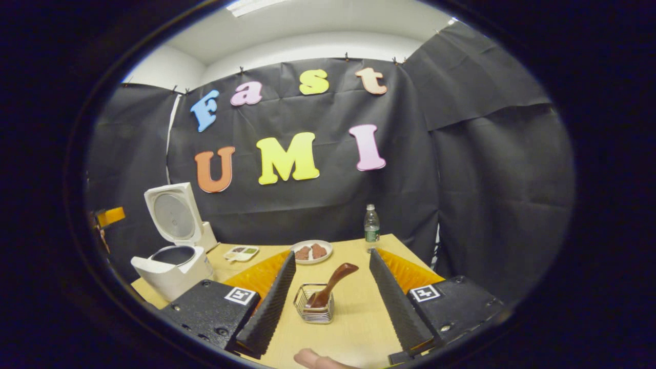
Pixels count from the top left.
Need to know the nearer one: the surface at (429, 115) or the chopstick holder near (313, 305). the chopstick holder near (313, 305)
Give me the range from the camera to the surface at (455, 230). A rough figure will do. approximately 28 in
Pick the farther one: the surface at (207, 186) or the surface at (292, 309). the surface at (207, 186)
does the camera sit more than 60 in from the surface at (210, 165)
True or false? false
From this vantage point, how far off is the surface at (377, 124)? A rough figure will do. approximately 34 in
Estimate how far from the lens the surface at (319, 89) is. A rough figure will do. approximately 35 in
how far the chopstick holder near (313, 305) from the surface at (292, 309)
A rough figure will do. approximately 5 in
